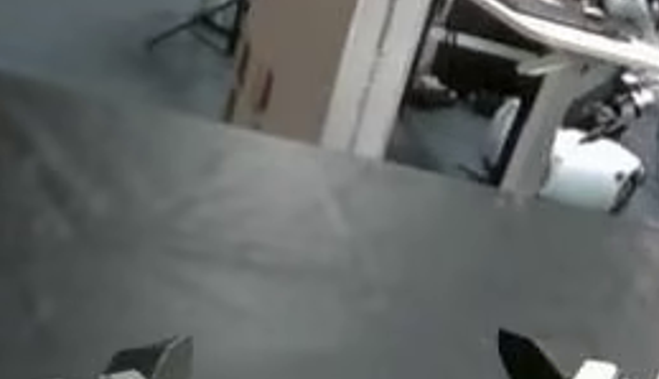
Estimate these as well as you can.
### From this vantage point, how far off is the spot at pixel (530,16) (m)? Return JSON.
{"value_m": 1.521}

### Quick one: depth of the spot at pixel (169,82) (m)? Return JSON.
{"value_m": 3.008}

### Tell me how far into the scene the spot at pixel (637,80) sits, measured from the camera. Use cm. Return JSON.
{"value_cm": 229.0}

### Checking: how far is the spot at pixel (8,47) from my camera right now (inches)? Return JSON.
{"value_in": 113.1}

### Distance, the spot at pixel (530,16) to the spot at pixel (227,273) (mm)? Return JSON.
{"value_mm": 1218}

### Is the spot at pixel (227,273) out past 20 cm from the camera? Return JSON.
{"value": true}

